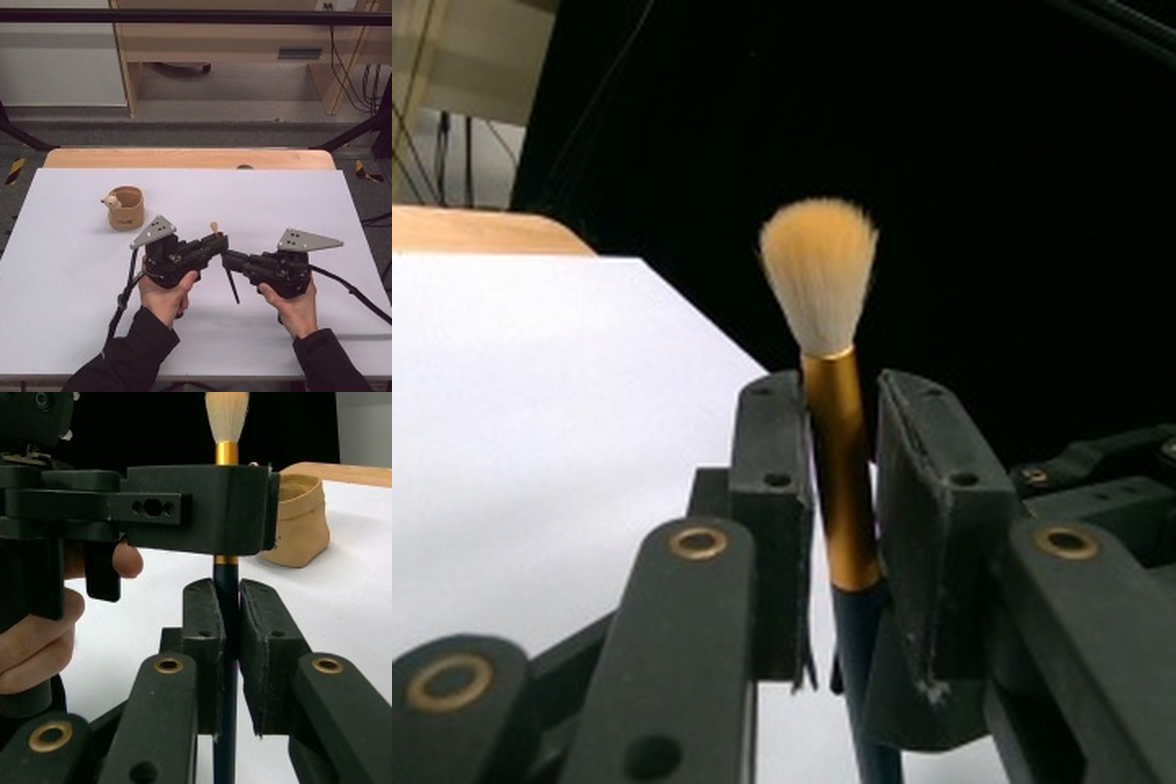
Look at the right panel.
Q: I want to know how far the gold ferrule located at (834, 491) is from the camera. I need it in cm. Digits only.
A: 8.9
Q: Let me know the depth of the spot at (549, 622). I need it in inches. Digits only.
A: 10.1
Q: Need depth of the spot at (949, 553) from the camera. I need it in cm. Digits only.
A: 7.1
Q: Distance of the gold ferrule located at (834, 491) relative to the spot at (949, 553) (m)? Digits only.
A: 0.021
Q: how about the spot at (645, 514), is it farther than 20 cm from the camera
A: Yes
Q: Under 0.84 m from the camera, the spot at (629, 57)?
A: No
